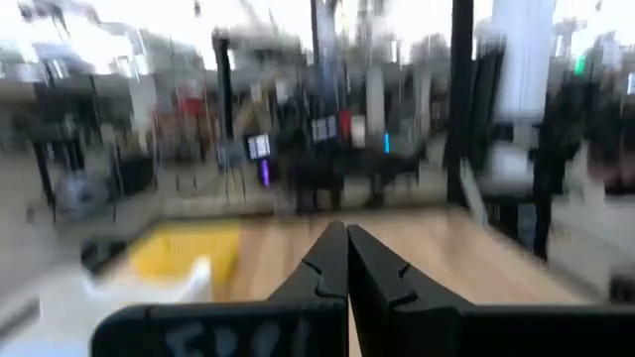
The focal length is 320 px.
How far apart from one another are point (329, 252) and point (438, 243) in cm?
42.3

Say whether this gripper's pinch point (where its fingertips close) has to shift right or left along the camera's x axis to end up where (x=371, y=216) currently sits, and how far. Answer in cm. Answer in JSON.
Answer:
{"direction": "right", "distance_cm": 8.0}

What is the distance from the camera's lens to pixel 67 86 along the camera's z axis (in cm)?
304.9

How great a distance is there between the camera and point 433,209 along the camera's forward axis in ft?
1.88

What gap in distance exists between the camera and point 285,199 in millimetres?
681

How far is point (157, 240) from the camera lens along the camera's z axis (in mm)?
521

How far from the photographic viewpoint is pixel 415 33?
97.37 inches

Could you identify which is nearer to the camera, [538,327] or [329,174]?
[538,327]

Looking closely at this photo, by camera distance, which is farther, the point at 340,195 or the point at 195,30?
the point at 195,30

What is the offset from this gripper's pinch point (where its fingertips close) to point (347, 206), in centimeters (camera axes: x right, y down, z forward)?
(4.2, 2.9, 50.5)

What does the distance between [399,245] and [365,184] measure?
26.4cm

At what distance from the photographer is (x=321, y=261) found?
76 millimetres

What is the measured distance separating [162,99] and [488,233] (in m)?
3.40

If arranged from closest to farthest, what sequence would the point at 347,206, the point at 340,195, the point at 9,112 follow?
the point at 347,206 < the point at 340,195 < the point at 9,112

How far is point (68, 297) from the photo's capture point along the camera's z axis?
0.37 metres

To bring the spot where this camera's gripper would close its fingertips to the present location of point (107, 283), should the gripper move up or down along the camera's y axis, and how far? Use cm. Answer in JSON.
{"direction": "down", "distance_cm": 11.5}

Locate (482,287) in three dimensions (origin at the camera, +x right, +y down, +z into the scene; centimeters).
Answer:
(18.6, 12.1, 36.6)

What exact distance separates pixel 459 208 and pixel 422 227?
0.11 metres

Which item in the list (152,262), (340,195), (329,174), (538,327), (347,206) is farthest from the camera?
(329,174)

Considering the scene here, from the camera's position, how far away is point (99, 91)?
10.210ft

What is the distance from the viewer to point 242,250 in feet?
1.60

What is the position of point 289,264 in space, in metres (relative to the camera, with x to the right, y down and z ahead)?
(-0.043, 0.114, 0.442)

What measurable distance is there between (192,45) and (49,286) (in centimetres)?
317.7

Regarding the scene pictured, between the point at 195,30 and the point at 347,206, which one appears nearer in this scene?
the point at 347,206

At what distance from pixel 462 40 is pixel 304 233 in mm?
507

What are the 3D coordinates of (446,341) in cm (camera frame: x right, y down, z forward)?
(1.6, 2.0, 4.1)

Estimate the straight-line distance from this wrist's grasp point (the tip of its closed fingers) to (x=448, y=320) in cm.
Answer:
7.0
